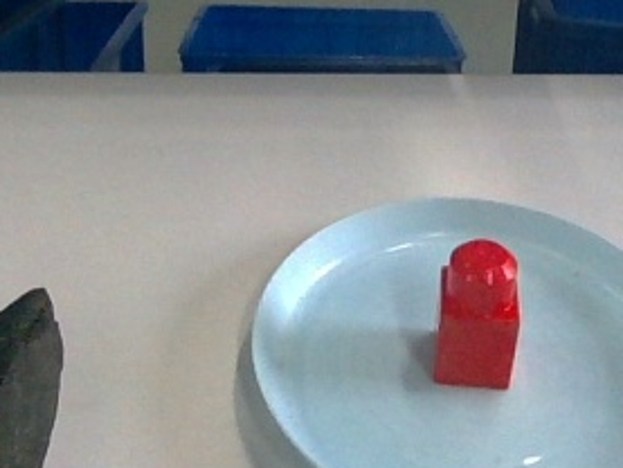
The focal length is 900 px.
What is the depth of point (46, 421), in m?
0.096
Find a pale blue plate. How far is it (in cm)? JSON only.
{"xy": [606, 455], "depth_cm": 33.5}
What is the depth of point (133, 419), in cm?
34.7
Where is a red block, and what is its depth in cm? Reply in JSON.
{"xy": [480, 320], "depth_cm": 34.6}
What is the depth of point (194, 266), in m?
0.424
